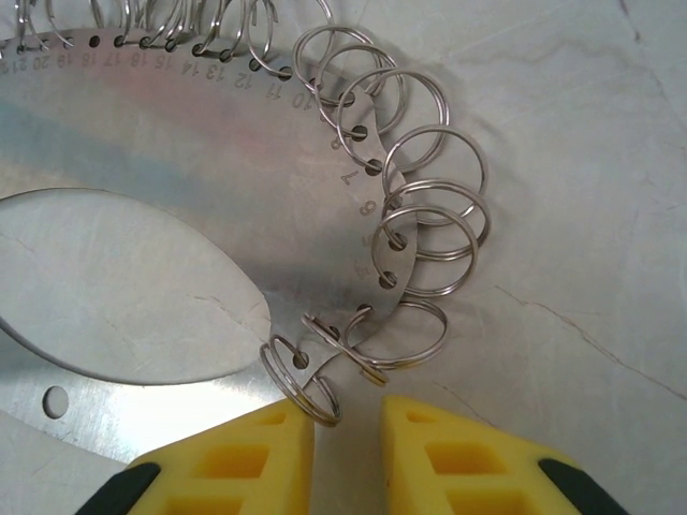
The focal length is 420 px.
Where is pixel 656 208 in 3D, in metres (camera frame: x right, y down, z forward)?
(0.067, -0.011, 0.088)

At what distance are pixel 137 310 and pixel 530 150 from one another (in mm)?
109

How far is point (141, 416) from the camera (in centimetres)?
11.1

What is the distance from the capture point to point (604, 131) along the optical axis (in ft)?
0.30

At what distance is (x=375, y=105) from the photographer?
0.354 feet

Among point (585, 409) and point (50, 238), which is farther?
point (50, 238)

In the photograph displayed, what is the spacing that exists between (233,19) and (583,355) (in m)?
0.13

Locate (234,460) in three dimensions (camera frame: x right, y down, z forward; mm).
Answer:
(-18, 35, 73)

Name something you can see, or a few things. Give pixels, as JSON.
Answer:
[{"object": "keyring", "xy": [266, 366]}]

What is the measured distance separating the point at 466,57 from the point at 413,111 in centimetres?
1.8

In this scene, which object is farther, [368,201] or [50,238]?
[50,238]

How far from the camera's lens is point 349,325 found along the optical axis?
100mm

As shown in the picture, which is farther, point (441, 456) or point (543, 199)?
point (543, 199)

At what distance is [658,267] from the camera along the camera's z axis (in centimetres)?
8.7

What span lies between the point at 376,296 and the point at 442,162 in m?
0.04

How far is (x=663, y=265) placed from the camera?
0.283 feet

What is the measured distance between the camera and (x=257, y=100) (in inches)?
4.60

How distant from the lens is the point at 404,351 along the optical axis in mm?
97
